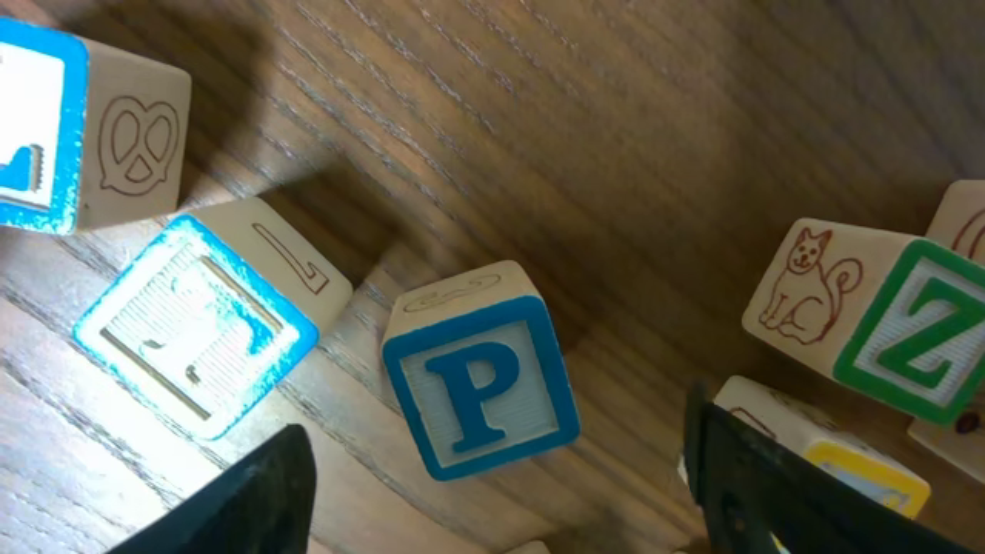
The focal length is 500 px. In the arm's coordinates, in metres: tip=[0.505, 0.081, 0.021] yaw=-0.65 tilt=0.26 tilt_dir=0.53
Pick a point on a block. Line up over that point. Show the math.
Block: pixel (473, 360)
Spot straight below the gripper: (486, 458)
Gap right in the picture ≈ -0.003 m
Gap up in the picture ≈ 0.022 m
Picture right, in the arm's axes = (cos(yaw), sin(yaw)) = (cos(-0.65), sin(-0.65)) = (0.796, -0.605)
Picture up, in the arm's axes = (-sin(yaw), cos(yaw)) = (0.605, 0.796)
Move = gap right · picture right + gap up · picture up = -0.003 · (0.796, -0.605) + 0.022 · (0.605, 0.796) = (0.011, 0.019) m
New position = tip + move = (0.505, 0.081) + (0.011, 0.019) = (0.516, 0.100) m
Distance to move = √(0.011² + 0.019²) = 0.022 m
Lined up before moving (within 0.02 m)? 0.022 ≥ 0.02, so no
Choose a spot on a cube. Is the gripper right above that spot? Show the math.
Cube: pixel (220, 307)
Spot straight below the gripper: (486, 458)
Gap right in the picture ≈ -0.044 m
Gap up in the picture ≈ 0.032 m
Picture right, in the arm's axes = (cos(yaw), sin(yaw)) = (cos(-0.65), sin(-0.65)) = (0.796, -0.605)
Picture up, in the arm's axes = (-sin(yaw), cos(yaw)) = (0.605, 0.796)
Move = gap right · picture right + gap up · picture up = -0.044 · (0.796, -0.605) + 0.032 · (0.605, 0.796) = (-0.016, 0.052) m
New position = tip + move = (0.505, 0.081) + (-0.016, 0.052) = (0.489, 0.133) m
Distance to move = √((-0.016)² + 0.052²) = 0.054 m
Lined up (within 0.02 m)? 0.054 ≥ 0.02, so no
